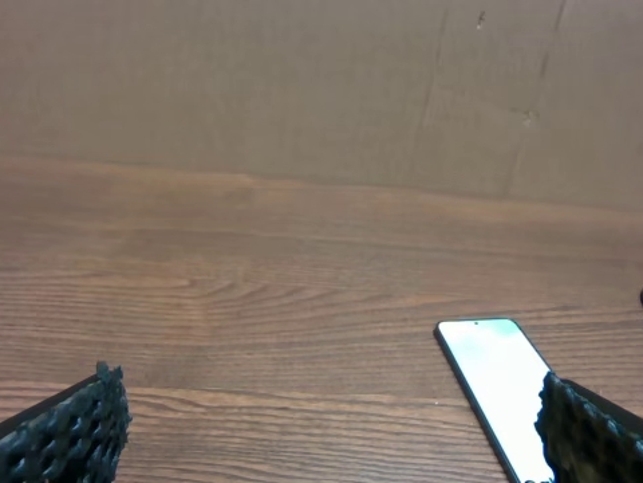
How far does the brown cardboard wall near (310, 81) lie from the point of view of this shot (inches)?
22.1 in
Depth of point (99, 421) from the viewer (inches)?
3.4 in
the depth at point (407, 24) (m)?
0.529 m
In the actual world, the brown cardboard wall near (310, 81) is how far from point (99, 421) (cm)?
53.3 cm
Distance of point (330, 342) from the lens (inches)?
13.5 in
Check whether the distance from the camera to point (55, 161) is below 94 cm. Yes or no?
yes
